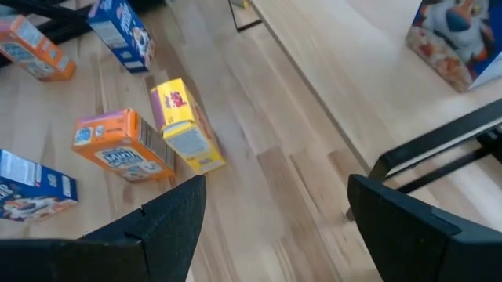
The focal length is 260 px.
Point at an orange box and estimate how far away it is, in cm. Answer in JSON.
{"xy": [118, 141], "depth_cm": 28.5}
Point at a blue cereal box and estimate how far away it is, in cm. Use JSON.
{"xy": [37, 189], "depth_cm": 32.6}
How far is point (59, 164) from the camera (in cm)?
42.7
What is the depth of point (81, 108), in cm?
48.0
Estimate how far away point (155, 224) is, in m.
0.07
